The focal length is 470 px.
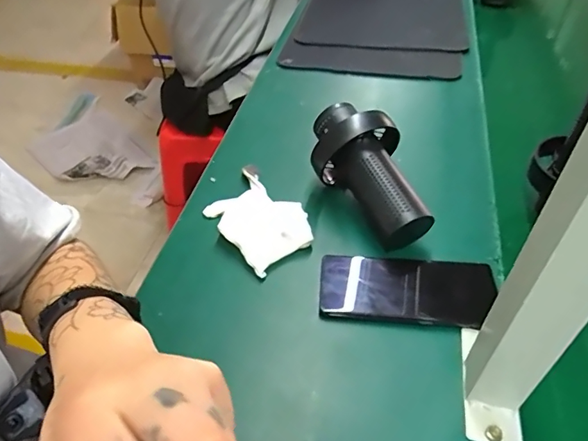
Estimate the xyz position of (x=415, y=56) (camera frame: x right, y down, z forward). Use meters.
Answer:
(0.197, -0.267, 0.783)

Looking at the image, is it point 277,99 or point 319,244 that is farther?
point 277,99

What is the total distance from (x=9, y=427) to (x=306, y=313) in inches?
10.17

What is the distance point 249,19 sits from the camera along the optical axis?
992 mm

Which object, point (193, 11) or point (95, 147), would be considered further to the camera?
point (95, 147)

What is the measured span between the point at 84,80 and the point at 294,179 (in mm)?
1825

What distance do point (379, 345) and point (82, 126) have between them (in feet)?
5.74

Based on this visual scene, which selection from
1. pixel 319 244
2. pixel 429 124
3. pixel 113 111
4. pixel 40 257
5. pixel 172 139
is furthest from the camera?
pixel 113 111

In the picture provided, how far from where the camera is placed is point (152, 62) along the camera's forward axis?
6.437 ft

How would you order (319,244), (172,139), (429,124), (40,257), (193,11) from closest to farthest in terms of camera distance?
1. (40,257)
2. (319,244)
3. (429,124)
4. (193,11)
5. (172,139)

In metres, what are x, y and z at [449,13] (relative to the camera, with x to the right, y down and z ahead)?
(0.278, -0.372, 0.866)

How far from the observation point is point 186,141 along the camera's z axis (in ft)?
3.79

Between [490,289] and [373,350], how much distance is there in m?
0.13

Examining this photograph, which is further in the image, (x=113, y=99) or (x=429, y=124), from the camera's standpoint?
(x=113, y=99)

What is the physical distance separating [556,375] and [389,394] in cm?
55.2

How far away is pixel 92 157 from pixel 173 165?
2.008 ft

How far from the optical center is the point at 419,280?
1.520 feet

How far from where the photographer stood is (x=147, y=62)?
1989 mm

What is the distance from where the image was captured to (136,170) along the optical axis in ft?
5.47

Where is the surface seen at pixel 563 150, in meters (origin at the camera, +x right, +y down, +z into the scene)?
(0.277, -0.072, 0.508)

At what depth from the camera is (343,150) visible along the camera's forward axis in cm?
52.7

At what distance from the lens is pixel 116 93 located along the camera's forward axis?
6.623ft

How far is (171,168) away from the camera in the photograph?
3.923 feet
